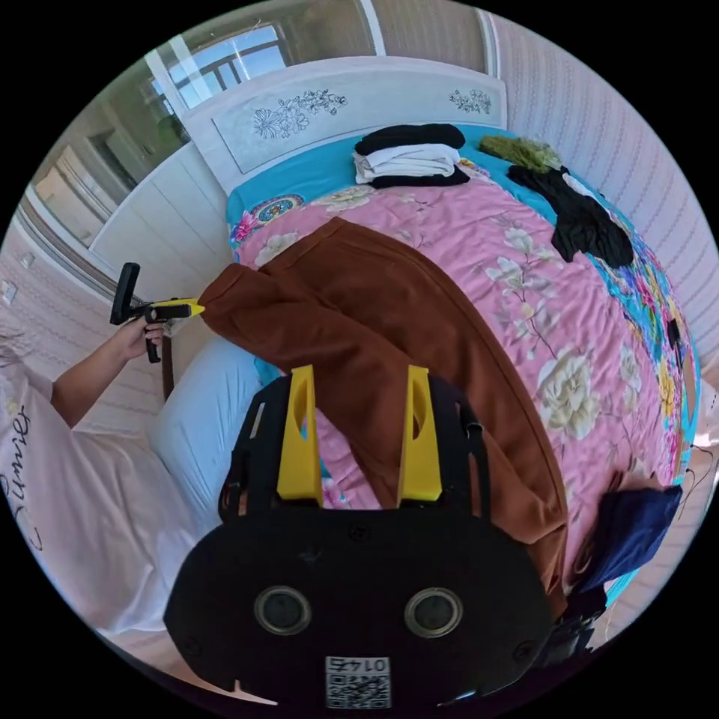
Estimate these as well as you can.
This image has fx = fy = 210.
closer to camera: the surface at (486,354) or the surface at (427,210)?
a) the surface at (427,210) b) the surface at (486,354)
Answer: b
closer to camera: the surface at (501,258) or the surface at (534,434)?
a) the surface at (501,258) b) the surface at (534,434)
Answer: b
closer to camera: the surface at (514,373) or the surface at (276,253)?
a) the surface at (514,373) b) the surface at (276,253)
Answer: a
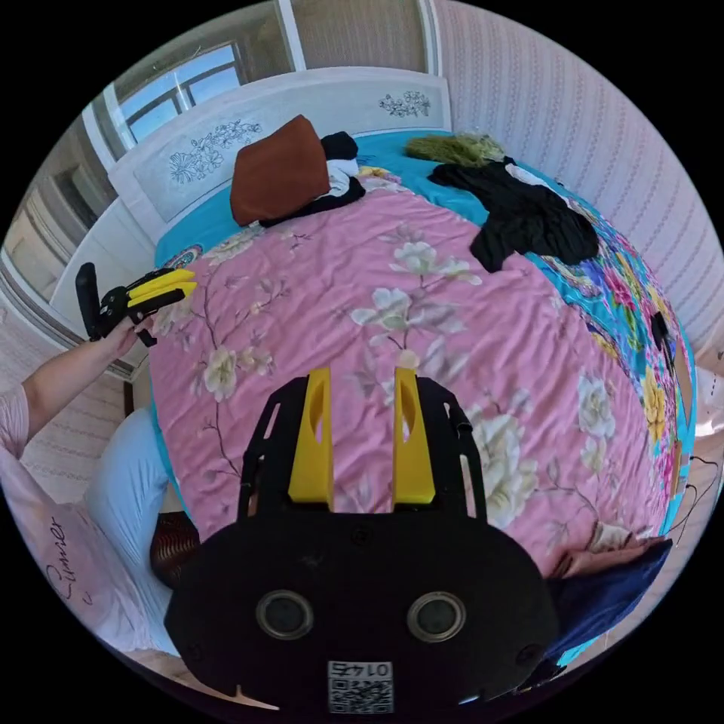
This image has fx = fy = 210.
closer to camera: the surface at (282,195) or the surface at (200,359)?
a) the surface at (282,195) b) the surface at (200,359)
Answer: b
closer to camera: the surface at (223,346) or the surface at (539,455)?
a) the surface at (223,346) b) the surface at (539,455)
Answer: b
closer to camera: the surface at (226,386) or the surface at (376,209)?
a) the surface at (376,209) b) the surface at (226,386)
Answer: b
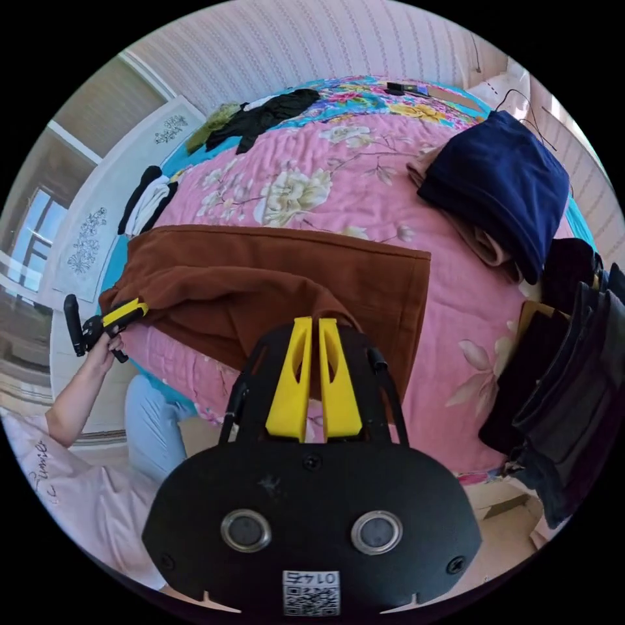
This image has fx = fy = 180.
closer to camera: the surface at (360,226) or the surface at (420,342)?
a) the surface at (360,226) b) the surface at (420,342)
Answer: b
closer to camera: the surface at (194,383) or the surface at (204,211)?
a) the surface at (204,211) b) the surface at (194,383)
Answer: b
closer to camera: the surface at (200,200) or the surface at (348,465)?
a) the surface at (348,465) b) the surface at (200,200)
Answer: a
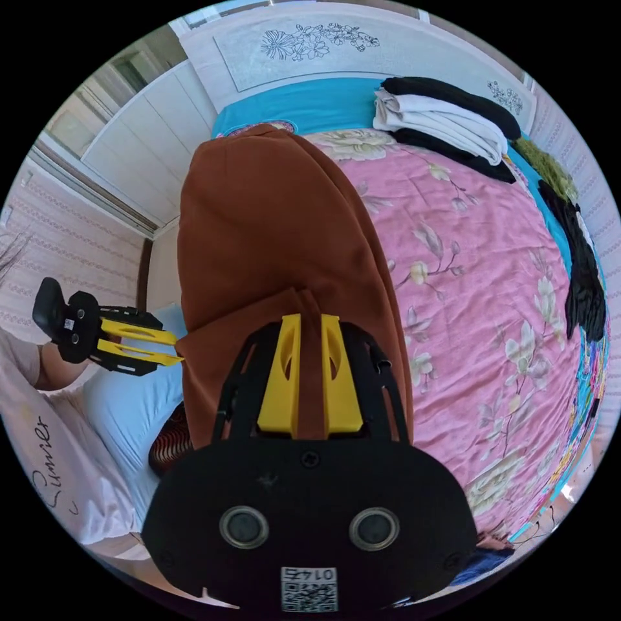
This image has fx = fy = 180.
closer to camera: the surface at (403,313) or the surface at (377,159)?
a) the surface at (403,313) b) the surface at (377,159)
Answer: a
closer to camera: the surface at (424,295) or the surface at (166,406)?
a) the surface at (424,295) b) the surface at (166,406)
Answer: a
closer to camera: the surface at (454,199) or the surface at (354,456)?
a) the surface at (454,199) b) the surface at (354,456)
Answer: b
